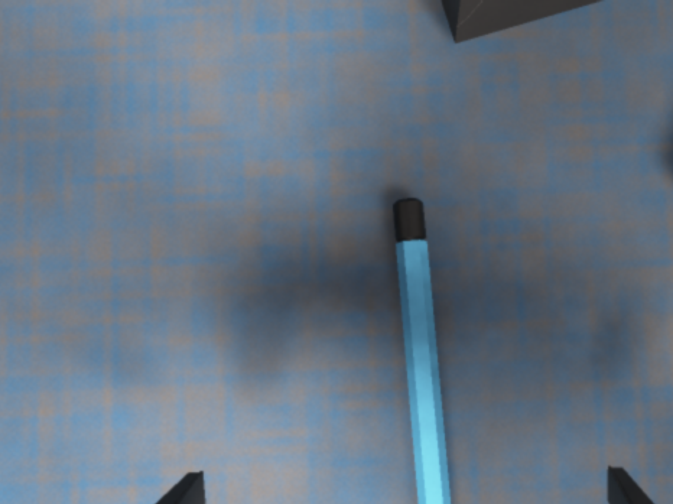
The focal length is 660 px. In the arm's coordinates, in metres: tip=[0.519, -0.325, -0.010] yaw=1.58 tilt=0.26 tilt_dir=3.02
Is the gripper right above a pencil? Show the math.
Pencil: at (422, 360)
Spot straight below the gripper: (407, 452)
Error right in the picture ~ 0.004 m
Error up in the picture ~ 0.025 m
Picture right, in the arm's axes = (cos(yaw), sin(yaw)) = (cos(1.58), sin(1.58)) = (-0.009, 1.000)
Picture up, in the arm's axes = (-sin(yaw), cos(yaw)) = (-1.000, -0.009)
Move = error right * picture right + error up * picture up = 0.004 * (-0.009, 1.000) + 0.025 * (-1.000, -0.009) = (-0.025, 0.004) m
New position = tip + move = (0.519, -0.325) + (-0.025, 0.004) = (0.494, -0.321) m
Length of the move = sqrt((-0.025)**2 + 0.004**2) = 0.025 m
Lined up (within 0.02 m)? 0.025 >= 0.02, so no
